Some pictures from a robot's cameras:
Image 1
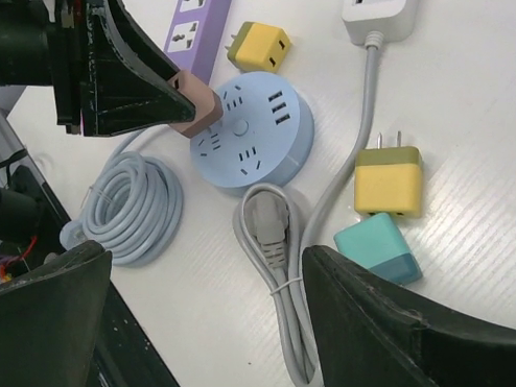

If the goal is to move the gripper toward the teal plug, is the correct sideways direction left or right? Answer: right
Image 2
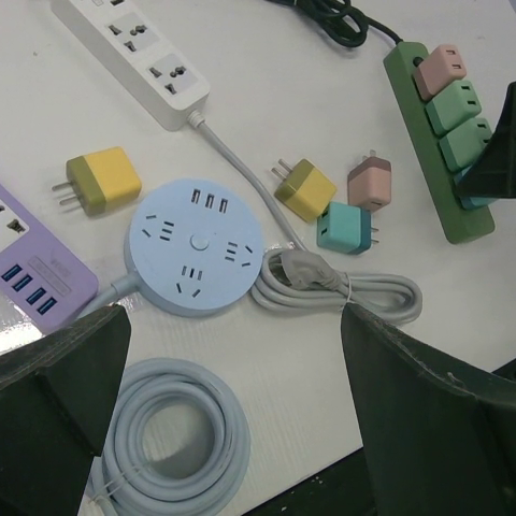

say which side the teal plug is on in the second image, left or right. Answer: right
